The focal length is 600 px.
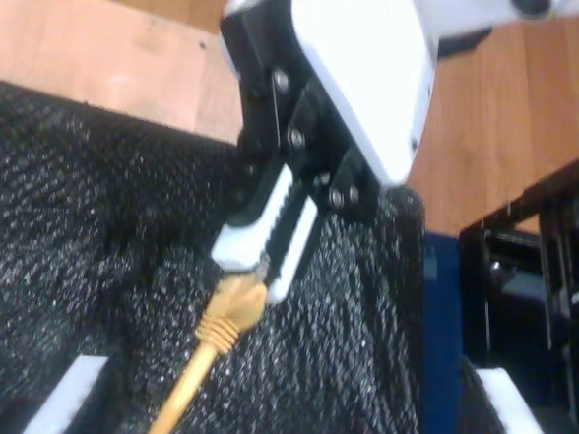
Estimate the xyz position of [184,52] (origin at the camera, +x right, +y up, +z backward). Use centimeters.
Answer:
(-12.3, 19.4, -71.2)

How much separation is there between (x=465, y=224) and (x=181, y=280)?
52.84 inches

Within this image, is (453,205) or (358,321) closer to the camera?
(358,321)

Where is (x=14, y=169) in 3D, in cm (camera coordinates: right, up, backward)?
(-22.8, 3.9, -50.3)

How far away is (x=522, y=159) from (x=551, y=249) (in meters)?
1.441

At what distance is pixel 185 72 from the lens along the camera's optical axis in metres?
0.704

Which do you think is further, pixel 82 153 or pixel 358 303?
pixel 358 303

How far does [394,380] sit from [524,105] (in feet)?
5.372

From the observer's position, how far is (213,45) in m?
0.733

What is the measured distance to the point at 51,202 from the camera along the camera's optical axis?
1.667 feet

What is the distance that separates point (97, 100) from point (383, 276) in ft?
1.165

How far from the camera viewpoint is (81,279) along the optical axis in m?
0.499

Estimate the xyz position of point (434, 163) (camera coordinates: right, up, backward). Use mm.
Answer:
(428, 157, -1767)

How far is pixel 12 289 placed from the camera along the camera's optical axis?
18.83 inches

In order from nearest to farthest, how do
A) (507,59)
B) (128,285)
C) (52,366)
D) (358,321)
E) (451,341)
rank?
(52,366) < (128,285) < (358,321) < (451,341) < (507,59)

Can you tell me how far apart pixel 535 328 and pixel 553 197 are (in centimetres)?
18.6

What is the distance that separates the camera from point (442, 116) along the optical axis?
1.835 m

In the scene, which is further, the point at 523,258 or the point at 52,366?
the point at 523,258

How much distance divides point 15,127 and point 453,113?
154.7 centimetres

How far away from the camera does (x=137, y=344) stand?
0.501m

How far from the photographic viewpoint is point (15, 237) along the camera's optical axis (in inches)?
19.27

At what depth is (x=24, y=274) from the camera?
484 millimetres

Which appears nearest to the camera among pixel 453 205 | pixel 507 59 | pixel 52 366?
pixel 52 366
